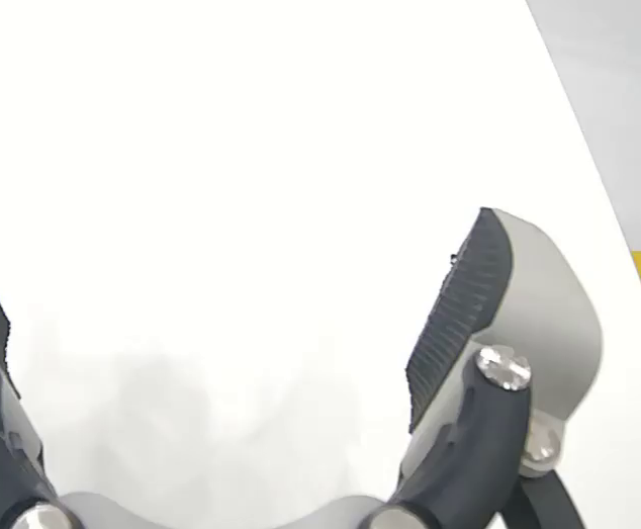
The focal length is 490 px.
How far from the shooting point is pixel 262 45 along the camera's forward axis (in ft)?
0.92

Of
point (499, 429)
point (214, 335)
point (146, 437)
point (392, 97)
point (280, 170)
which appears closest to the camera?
point (499, 429)

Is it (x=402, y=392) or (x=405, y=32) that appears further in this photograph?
(x=405, y=32)

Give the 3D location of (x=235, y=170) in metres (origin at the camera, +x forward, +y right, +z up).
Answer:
(0.240, -0.043, 0.046)

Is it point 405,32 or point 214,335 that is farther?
point 405,32

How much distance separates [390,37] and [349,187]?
0.419ft

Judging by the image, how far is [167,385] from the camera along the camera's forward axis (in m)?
0.19

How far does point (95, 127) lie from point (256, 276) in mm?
110

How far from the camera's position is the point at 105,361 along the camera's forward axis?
189 millimetres

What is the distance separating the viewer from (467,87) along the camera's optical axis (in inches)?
12.32

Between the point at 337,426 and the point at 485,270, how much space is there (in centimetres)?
12.7

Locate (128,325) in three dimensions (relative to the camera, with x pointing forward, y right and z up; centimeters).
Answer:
(19.7, -7.7, -2.5)

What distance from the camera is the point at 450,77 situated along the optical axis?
31.2 cm

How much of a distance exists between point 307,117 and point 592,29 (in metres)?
1.77

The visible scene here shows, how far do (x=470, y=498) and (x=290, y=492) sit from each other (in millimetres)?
133

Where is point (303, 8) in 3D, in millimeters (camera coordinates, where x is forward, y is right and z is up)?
(304, -10, 168)

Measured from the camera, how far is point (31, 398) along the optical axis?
177 millimetres

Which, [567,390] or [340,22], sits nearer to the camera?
[567,390]

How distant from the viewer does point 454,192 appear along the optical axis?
27.3cm

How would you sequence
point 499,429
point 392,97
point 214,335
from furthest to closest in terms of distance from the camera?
point 392,97 → point 214,335 → point 499,429

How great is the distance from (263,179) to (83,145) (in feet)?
0.29

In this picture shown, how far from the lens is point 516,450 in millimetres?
80

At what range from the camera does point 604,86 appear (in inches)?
59.61
